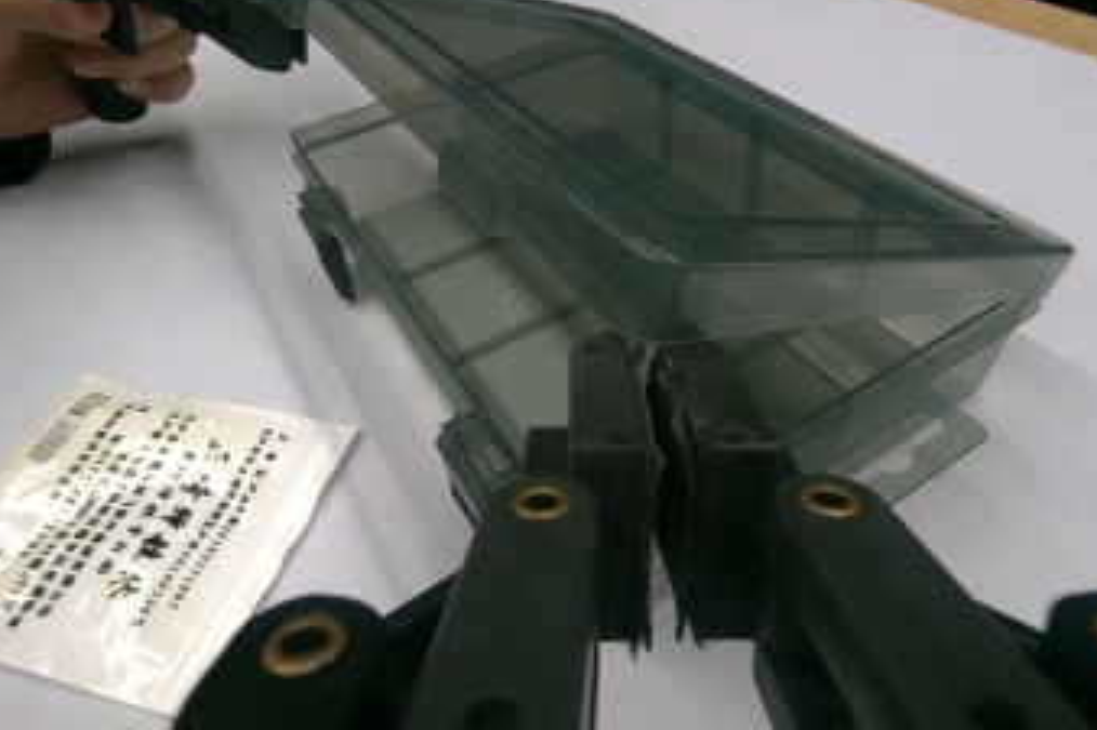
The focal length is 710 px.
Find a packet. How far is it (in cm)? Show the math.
Pixel: (121, 527)
Edge pixels: (70, 684), (157, 401)
Size in pixels = sqrt((157 - 70)**2 + (684 - 401)**2) = 296 px
Real size ~ 7.8 cm
Distance = focal length * real size / size in pixels = 710 * 7.8 / 296 = 18.7 cm
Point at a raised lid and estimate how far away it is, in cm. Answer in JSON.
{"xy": [670, 160], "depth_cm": 26.7}
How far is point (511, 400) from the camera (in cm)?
20.2
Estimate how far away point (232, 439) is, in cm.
19.6
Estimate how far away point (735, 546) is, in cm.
7.5
